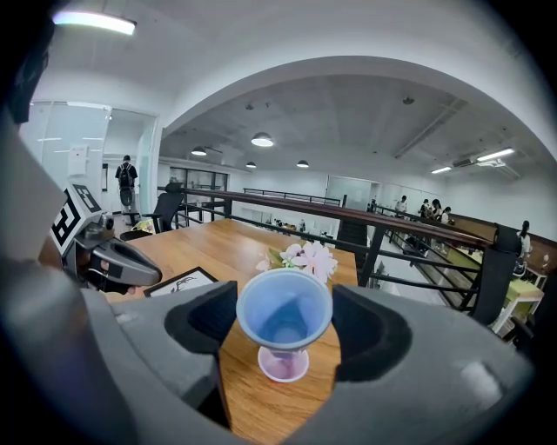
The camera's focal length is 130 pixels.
Need the farther of the blue cup at [285, 311] and the spot at [260, 259] from the camera.
=> the spot at [260, 259]
What's the range from the camera to the spot at [244, 198]? Round it.
=> 43 inches
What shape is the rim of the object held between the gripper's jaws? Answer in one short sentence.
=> The rim is round.
Say the depth of the spot at [252, 258]. Round it.
=> 22 inches
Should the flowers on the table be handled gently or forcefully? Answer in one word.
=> Gently
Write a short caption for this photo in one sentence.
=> A gripper holds a blue cup above a wooden table with pink flowers in a bright, open indoor space.
